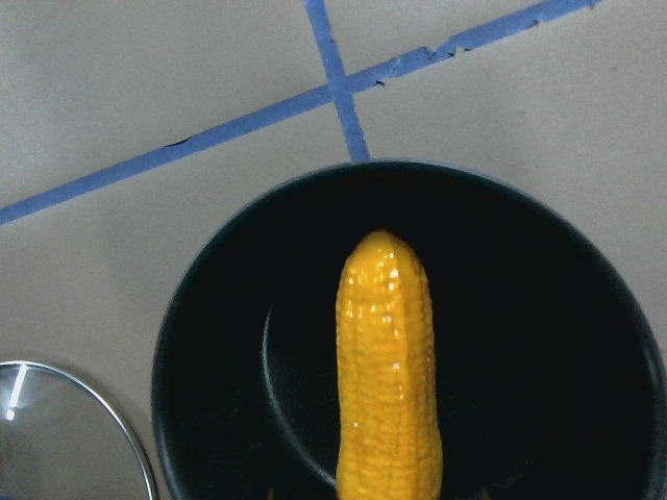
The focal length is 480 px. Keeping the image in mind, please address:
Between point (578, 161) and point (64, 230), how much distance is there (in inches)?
11.46

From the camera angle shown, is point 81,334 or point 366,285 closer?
point 366,285

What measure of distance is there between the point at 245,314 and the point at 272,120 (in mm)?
106

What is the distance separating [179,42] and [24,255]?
164mm

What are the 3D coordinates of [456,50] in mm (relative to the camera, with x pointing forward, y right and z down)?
(240, 62, -99)

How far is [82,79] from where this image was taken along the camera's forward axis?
289 millimetres

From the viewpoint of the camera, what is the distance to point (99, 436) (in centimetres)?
28.9

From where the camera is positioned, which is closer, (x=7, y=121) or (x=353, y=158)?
(x=353, y=158)

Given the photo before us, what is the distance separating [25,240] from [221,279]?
16.8 centimetres

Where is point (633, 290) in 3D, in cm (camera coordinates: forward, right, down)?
(22.7, 14.1, 2.0)

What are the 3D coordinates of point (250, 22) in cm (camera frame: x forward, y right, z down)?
(26.4, -4.6, -12.4)

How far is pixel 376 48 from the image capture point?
0.25 meters

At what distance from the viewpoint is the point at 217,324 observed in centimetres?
22.4

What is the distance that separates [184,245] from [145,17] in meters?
0.14

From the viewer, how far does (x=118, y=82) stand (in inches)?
11.15

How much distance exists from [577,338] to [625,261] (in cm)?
5.0

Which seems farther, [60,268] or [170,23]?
[60,268]

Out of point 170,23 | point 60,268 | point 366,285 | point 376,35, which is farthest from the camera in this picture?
point 60,268

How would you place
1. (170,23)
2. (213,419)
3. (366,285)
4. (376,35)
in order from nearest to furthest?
1. (366,285)
2. (213,419)
3. (376,35)
4. (170,23)

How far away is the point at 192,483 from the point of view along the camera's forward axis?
0.20 m

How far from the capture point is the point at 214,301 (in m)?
0.22

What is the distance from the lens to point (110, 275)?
287 millimetres

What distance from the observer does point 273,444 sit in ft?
0.80
